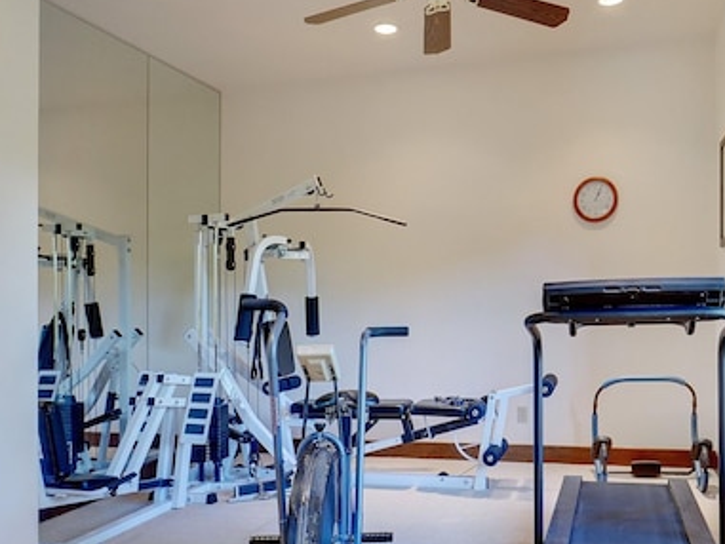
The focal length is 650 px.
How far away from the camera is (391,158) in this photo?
5.04 m

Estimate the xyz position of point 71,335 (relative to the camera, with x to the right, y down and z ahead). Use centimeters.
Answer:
(-161, 36, 392)

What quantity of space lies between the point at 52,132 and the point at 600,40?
3.45 metres

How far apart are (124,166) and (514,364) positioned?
2.97 metres

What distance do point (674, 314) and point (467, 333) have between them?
2654mm

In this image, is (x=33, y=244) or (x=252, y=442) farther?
(x=252, y=442)

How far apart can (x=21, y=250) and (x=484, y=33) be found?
9.97 feet

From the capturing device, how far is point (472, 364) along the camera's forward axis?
187 inches

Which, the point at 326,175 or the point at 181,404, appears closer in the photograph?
the point at 181,404

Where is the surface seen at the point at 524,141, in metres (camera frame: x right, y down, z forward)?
(1.20, -0.96, 4.65)

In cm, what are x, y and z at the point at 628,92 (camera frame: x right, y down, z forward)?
(188, -127, 437)

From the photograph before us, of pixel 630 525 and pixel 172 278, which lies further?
pixel 172 278

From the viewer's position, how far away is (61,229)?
12.5 ft

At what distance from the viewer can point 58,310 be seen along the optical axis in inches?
151

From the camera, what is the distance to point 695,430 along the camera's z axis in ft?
11.9

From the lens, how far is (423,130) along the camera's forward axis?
4.95 meters

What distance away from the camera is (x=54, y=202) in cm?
395

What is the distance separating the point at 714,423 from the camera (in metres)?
4.14

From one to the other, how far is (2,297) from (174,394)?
1.59 meters

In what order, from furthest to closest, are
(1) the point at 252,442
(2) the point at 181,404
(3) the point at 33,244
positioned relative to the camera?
(1) the point at 252,442 → (2) the point at 181,404 → (3) the point at 33,244

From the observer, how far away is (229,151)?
18.2 feet

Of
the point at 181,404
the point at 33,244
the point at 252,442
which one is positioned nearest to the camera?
the point at 33,244

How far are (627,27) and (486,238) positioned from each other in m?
1.71
